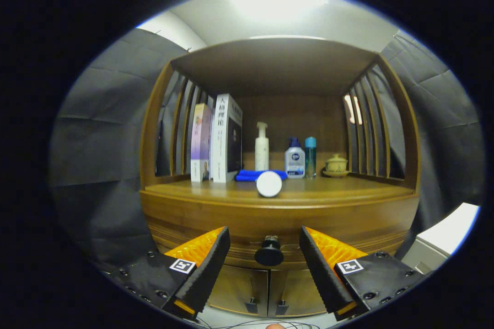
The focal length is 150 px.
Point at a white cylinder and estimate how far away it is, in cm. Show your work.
Location: (269, 183)
Endpoints: (255, 184), (281, 184)
Span in pixels = 281 − 255 = 26 px
True span ≈ 3.7 cm
Distance = focal length × true span / span in pixels = 150 × 3.7 / 26 = 21.3 cm
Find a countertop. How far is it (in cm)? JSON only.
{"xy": [338, 189], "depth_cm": 26.1}
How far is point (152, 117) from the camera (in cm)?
22.8
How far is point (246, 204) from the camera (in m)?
0.203
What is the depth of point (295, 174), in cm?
43.2
